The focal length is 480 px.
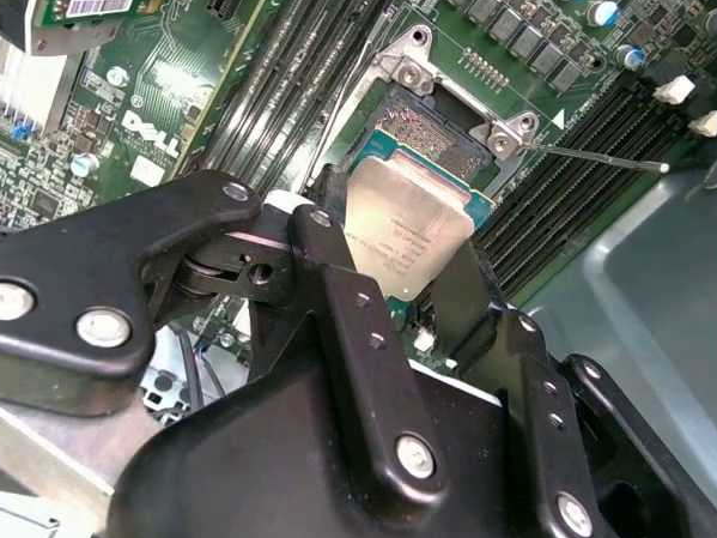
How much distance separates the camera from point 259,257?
0.333 feet

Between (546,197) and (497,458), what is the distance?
0.504 feet

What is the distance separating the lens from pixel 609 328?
187mm

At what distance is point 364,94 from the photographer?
7.48 inches

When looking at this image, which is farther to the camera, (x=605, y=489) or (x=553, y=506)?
(x=605, y=489)

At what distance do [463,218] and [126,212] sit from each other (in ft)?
0.318

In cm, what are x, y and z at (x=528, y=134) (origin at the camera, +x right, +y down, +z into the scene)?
(7.0, -5.5, 19.4)

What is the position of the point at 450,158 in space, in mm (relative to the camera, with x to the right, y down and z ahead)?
(39, -47, 201)

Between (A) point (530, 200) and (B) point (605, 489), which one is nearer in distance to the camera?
(B) point (605, 489)

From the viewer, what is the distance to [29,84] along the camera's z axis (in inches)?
7.45

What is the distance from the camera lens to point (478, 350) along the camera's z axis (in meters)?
0.123

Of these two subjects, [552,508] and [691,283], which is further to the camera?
[691,283]

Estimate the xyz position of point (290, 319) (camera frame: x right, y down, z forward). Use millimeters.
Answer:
(-14, 10, 95)

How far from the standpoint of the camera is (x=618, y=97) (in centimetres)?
18.1

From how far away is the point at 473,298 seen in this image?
0.437 ft

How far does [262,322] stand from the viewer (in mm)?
107

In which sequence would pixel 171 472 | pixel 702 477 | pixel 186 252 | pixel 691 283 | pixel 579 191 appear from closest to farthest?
pixel 171 472
pixel 186 252
pixel 702 477
pixel 691 283
pixel 579 191

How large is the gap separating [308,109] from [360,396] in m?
0.154

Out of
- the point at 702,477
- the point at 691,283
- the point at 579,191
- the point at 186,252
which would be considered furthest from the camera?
the point at 579,191

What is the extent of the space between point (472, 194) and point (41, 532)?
0.254m

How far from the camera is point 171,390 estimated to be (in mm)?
301

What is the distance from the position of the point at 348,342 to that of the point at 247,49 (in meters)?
0.133

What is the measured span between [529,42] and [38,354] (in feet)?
0.589
